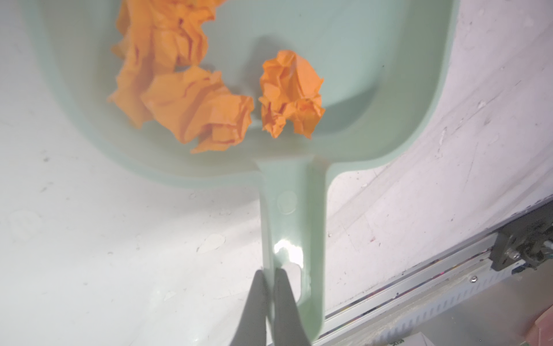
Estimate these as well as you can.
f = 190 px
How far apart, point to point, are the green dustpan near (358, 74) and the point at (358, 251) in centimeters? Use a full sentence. The distance of the green dustpan near (358, 74) from the point at (358, 251) is about 13 cm.
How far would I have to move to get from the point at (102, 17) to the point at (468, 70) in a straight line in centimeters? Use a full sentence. The estimated distance from the point at (468, 70) to the point at (102, 17) is 19 cm.
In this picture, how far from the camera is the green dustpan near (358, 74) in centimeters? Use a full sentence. From where the picture was taken, the green dustpan near (358, 74) is about 10 cm away.
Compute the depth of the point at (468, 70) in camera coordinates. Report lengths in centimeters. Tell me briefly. The point at (468, 70) is at a depth of 12 cm.
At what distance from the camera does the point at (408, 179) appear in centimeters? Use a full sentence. The point at (408, 179) has a depth from the camera of 14 cm.
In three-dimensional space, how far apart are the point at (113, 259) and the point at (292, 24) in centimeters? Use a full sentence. Going straight from the point at (113, 259) to the point at (292, 24) covers 14 cm.
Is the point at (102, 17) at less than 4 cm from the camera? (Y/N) N
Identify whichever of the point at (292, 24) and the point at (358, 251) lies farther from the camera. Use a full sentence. As for the point at (292, 24) and the point at (358, 251), the farther away is the point at (358, 251).
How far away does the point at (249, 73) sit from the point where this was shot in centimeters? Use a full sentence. Seen from the camera, the point at (249, 73) lies at a depth of 9 cm.
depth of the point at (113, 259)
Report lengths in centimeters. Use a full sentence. Seen from the camera, the point at (113, 259) lies at a depth of 11 cm.
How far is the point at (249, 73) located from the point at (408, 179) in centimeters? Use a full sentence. Measured point to point, the point at (249, 73) and the point at (408, 179) are 13 cm apart.
